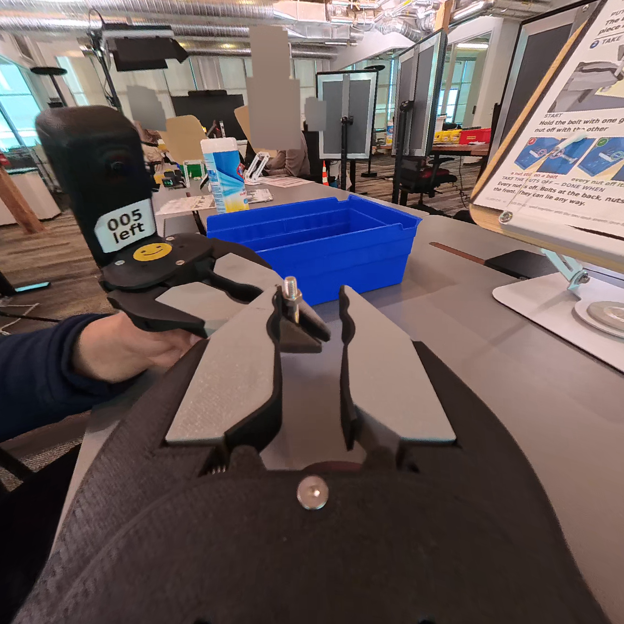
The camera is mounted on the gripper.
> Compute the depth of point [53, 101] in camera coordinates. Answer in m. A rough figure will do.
Somewhere near 4.45 m.
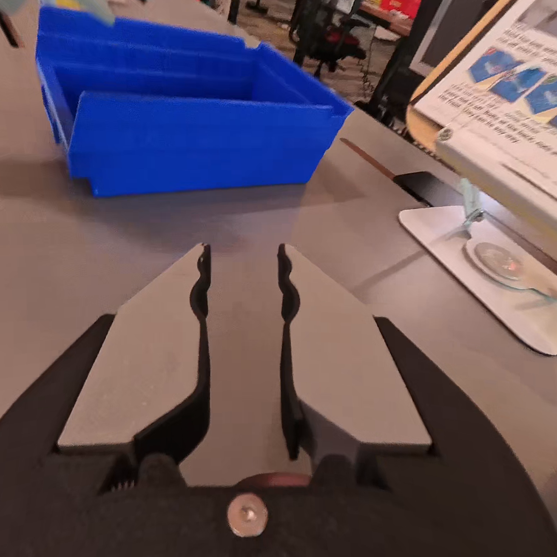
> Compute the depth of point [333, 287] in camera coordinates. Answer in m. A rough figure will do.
Somewhere near 0.11 m.
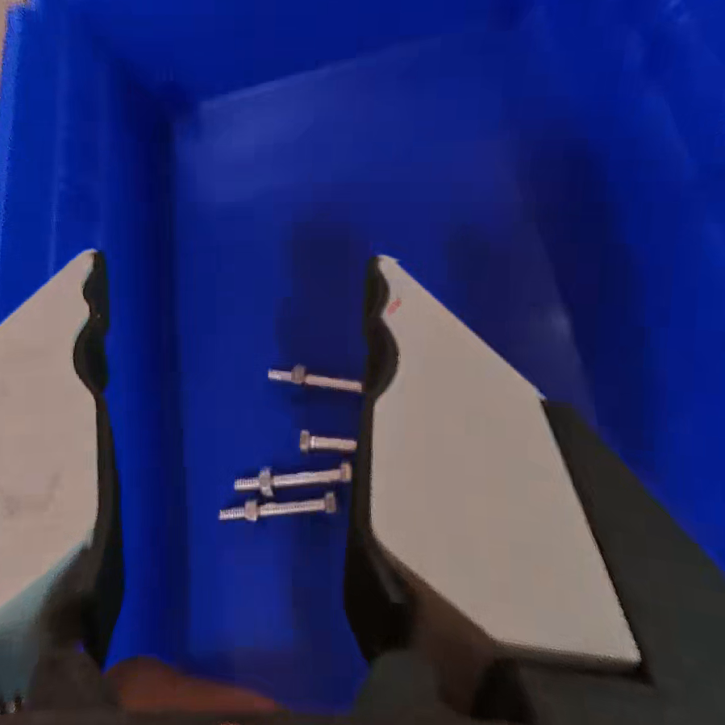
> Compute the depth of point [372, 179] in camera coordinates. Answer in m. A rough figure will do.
Somewhere near 0.28 m.
